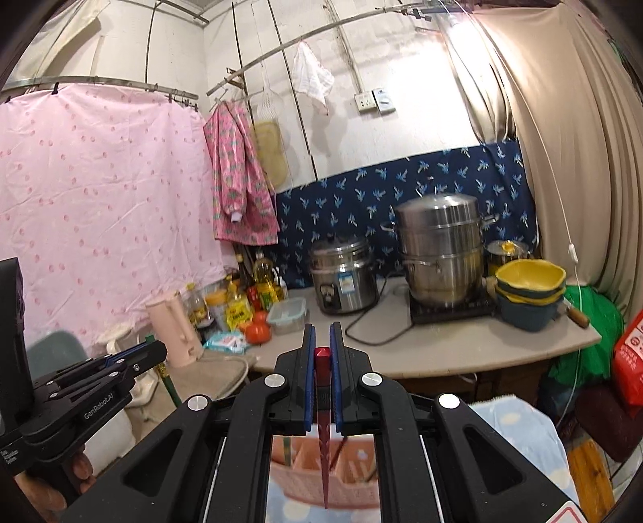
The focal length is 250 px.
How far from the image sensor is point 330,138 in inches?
42.82

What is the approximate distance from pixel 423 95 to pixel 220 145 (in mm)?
982

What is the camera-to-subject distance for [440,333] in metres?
0.652

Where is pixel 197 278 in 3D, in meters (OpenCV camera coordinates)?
(-0.567, 0.034, 1.024)

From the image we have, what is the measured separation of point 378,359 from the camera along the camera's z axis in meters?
0.621

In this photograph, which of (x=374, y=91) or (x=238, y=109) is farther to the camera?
(x=238, y=109)

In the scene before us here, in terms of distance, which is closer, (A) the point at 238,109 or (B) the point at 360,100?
(B) the point at 360,100

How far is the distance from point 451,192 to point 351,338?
2.293ft

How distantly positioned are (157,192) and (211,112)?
22.84 inches

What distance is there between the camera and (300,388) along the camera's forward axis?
2.98 inches

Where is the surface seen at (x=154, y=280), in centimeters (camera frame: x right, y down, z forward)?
(-64.1, 3.8, 79.3)

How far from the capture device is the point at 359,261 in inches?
34.34

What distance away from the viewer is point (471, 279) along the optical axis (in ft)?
2.129

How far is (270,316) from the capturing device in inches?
35.43

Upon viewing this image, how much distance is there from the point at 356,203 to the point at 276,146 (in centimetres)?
54.4

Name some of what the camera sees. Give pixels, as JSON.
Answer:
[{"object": "red chopstick", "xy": [323, 447]}]

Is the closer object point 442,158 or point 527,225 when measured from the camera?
point 527,225

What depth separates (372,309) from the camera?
91.3 cm
